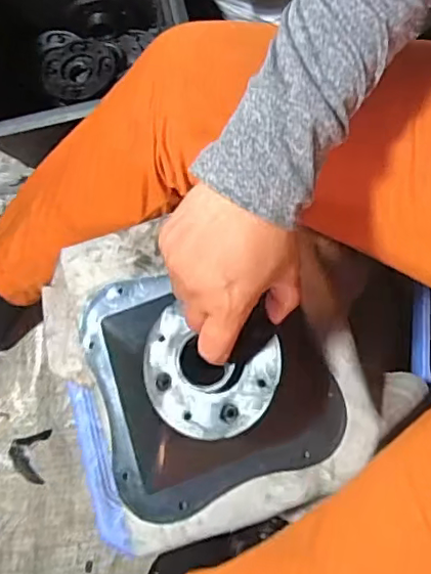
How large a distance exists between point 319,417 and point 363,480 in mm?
80

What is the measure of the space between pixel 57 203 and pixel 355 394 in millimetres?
316

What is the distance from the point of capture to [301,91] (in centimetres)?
31.6

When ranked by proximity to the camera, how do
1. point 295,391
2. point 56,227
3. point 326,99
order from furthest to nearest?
1. point 56,227
2. point 295,391
3. point 326,99

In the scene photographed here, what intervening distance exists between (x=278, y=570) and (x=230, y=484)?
98 millimetres

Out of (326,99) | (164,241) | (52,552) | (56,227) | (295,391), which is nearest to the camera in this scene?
(326,99)

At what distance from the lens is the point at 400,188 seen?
0.42 metres

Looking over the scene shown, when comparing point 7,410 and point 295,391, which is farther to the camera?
point 7,410

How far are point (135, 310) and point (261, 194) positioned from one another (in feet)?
0.69

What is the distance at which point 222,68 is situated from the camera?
1.362 ft

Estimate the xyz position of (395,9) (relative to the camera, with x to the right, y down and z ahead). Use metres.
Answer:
(0.106, -0.162, 0.308)

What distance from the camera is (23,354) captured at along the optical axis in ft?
2.49

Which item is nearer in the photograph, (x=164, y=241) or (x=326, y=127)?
(x=326, y=127)

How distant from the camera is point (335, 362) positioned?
500 mm

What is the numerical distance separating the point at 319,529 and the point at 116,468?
16.9 centimetres

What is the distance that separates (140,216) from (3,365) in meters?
0.34

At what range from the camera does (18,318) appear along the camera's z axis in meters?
0.75

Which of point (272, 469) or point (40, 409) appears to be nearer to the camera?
point (272, 469)

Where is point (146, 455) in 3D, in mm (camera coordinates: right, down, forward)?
(-52, 124, 498)

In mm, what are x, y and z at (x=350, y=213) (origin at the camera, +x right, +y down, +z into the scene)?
(115, -64, 483)

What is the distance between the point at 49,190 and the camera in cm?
55.4

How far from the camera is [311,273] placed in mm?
493

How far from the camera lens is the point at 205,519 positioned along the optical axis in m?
0.50
